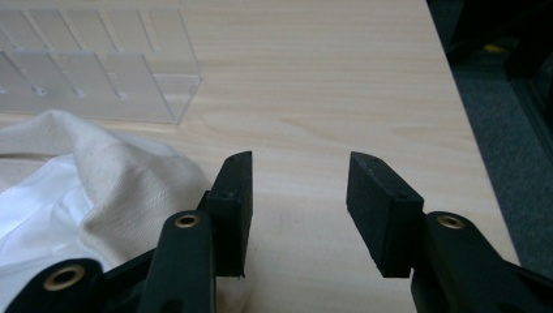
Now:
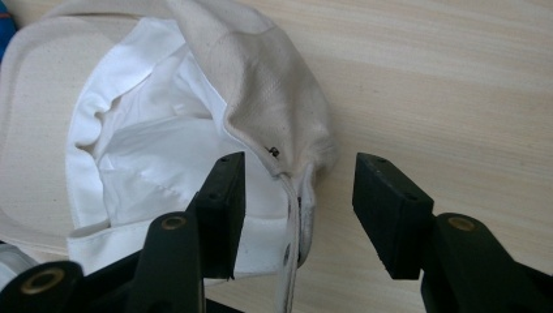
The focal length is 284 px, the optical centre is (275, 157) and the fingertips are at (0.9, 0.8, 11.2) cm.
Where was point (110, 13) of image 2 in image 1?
[14, 155]
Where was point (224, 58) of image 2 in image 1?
[105, 164]
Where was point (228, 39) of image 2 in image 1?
[115, 148]
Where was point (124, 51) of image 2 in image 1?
[19, 193]
